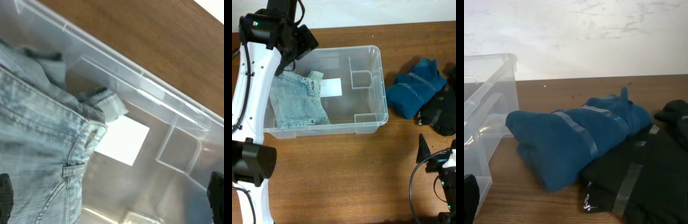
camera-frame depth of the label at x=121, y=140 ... 34 cm
